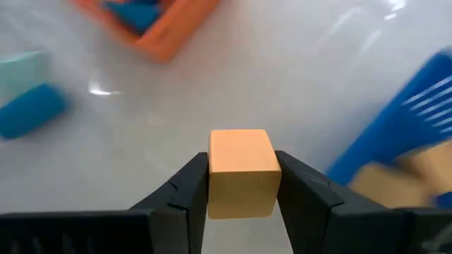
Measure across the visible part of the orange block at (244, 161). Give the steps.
Actual span ≈ 4.2 cm
Opposite edges: (244, 130), (244, 217)
Span in the image = 217 - 130 = 87 px
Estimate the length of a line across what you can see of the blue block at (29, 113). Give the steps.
Actual span ≈ 3.1 cm
Opposite edges: (19, 96), (37, 126)
Span in the image = √((37 - 19)² + (126 - 96)²) = 35 px
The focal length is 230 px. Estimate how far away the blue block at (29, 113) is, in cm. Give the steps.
Distance from the camera = focal length × actual span / span in the image = 230 × 3.1 / 35 = 20.4 cm
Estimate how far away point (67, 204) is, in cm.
21.6
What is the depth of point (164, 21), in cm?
18.3
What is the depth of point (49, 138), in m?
0.234
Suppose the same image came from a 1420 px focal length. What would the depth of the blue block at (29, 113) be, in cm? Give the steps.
Distance from the camera = focal length × actual span / span in the image = 1420 × 3.1 / 35 = 125.8 cm
